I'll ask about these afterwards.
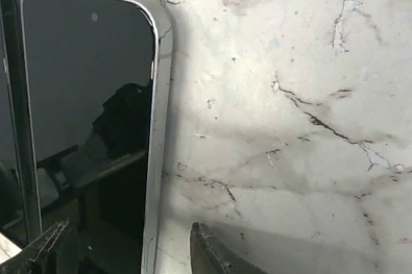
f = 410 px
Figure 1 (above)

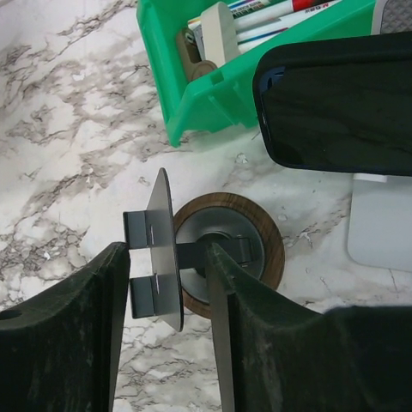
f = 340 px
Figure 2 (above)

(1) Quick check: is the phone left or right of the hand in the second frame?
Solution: Right
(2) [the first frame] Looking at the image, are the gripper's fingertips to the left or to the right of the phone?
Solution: Right
